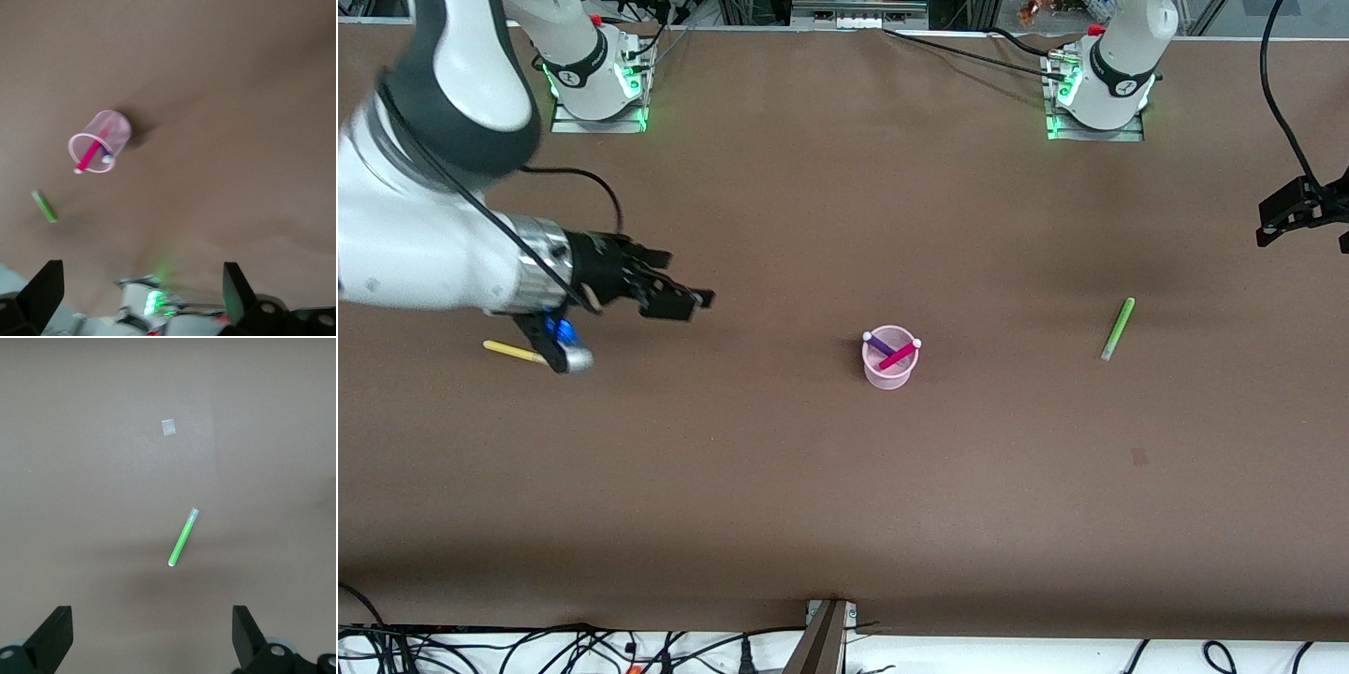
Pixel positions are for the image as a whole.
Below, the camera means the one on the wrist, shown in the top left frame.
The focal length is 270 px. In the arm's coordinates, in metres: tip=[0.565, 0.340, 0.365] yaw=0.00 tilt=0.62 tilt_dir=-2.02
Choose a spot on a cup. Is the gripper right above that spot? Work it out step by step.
Cup: at (99, 141)
Spot straight below the gripper: (221, 71)
Error right in the image ~ -0.194 m
Error up in the image ~ -0.117 m
Image right, in the arm's axes = (cos(yaw), sin(yaw)) = (cos(0.00), sin(0.00)) = (1.000, 0.000)
Image up, in the arm's axes = (-sin(yaw), cos(yaw)) = (0.000, 1.000)
Move = error right * image right + error up * image up = -0.194 * (1.000, 0.000) + (-0.117) * (0.000, 1.000) = (-0.194, -0.117) m
Target = tip + move = (0.565, 0.340) + (-0.194, -0.117) = (0.371, 0.223) m
Distance to move = sqrt((-0.194)**2 + (-0.117)**2) = 0.227 m
Lined up (within 0.02 m)? 0.227 >= 0.02, so no
